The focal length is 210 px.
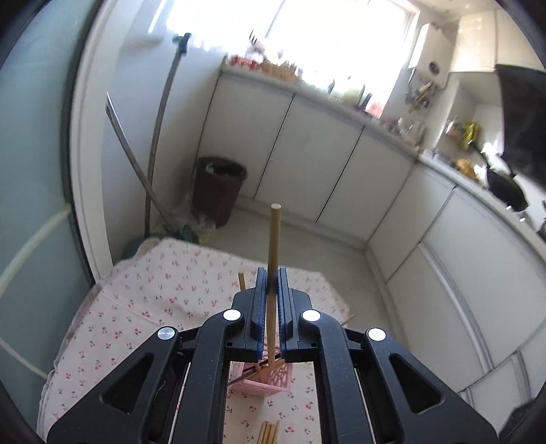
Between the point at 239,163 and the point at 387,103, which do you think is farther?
the point at 387,103

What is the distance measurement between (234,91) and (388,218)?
115.7 cm

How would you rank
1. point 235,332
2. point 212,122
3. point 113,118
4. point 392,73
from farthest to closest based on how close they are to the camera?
1. point 392,73
2. point 212,122
3. point 113,118
4. point 235,332

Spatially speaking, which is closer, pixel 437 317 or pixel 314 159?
pixel 437 317

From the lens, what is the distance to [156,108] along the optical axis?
0.527 meters

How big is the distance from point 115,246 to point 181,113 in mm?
570

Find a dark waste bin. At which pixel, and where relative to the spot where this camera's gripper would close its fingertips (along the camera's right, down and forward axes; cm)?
(218, 190), offset (-23.9, -18.1, 77.2)

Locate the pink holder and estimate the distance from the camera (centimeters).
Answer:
(264, 377), 25.2 centimeters

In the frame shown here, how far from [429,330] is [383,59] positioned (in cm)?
187.4

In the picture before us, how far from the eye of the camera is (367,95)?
1226 mm

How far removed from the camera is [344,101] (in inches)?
49.34

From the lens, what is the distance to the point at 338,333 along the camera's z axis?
0.066 m

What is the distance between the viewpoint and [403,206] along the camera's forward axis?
3.473ft

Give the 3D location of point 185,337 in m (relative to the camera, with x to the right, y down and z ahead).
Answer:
(-0.035, 0.046, 0.071)

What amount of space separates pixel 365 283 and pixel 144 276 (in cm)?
110.8

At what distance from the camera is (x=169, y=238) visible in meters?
0.524

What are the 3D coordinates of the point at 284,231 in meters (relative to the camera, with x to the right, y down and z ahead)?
(0.067, 0.048, 1.256)

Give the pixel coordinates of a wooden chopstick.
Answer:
(273, 246)

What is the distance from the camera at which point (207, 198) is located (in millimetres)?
933

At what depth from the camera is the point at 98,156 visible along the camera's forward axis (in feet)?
0.835
